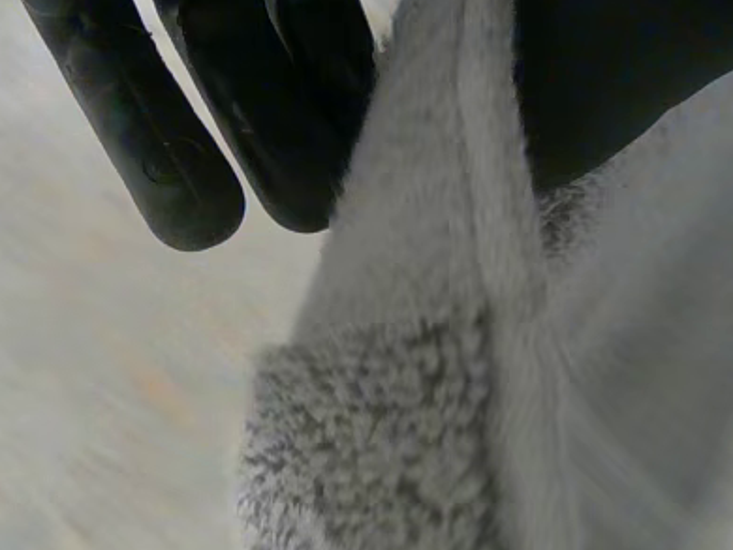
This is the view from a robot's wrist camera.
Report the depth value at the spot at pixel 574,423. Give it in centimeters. about 52.7 cm
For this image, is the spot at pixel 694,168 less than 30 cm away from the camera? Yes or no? no
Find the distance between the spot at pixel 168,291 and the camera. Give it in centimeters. about 60.2 cm
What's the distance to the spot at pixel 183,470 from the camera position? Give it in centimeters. about 56.5 cm
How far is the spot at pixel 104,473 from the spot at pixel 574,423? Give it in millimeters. about 354 mm
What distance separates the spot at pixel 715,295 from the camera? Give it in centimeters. about 53.4 cm
